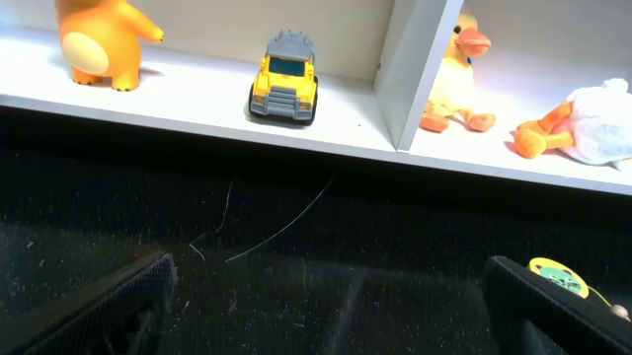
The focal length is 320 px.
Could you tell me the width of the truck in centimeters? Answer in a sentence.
My estimate is 5.2 cm.
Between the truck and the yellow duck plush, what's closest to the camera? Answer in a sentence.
I'd say the truck.
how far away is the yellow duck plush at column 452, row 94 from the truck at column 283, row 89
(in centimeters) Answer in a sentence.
It's about 19.1 cm.
